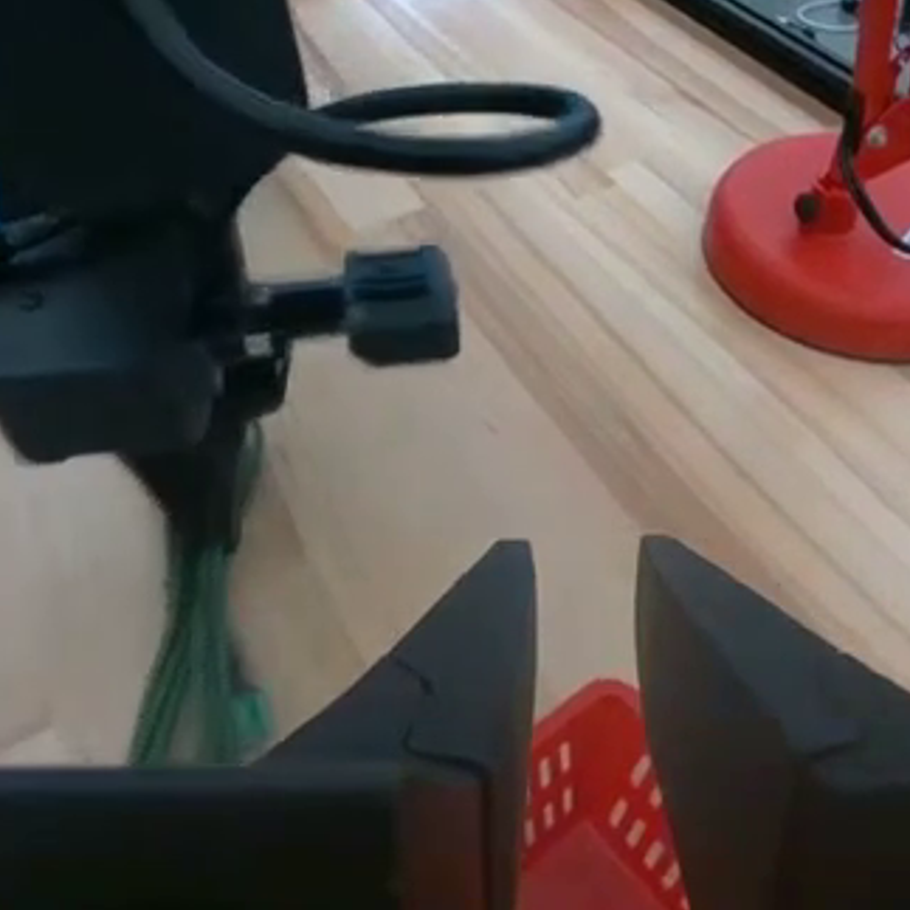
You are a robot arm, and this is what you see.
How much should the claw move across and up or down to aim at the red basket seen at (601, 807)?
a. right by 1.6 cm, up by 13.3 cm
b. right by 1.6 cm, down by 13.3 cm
b
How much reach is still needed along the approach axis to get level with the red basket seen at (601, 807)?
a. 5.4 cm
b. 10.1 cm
b
